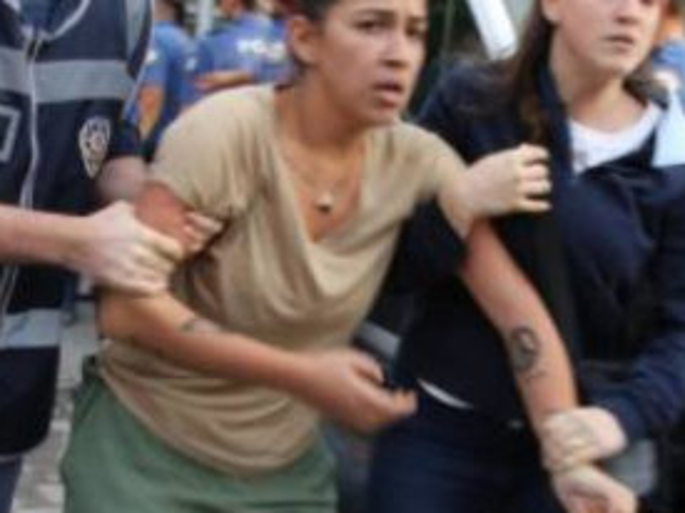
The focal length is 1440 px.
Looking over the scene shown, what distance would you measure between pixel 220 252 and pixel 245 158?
0.16 metres

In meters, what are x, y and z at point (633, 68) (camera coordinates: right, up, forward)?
(0.53, 0.34, 2.61)

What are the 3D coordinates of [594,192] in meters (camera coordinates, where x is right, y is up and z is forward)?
(0.45, 0.11, 2.55)

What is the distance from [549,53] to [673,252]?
44cm

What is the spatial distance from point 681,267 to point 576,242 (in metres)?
0.22

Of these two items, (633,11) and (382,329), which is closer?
(633,11)

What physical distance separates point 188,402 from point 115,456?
0.15 metres

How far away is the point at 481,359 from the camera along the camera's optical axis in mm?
2589

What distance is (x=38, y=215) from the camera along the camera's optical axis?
2.01 m

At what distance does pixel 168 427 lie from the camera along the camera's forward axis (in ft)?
7.81

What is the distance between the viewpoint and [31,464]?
569 centimetres

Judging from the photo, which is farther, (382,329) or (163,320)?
(382,329)

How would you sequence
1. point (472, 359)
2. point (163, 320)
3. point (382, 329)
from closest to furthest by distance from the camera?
point (163, 320) → point (472, 359) → point (382, 329)

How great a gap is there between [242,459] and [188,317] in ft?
0.99

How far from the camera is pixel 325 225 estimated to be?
243 cm

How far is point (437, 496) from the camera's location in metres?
2.63

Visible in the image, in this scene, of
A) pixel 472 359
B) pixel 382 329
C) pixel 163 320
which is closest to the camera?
pixel 163 320

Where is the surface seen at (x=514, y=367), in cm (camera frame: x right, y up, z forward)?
(30, -19, 250)

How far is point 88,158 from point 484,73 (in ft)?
2.51

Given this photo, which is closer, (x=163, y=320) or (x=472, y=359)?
(x=163, y=320)

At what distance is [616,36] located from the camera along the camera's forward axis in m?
2.54

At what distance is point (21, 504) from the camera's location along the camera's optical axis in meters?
5.16

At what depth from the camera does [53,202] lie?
2412 millimetres
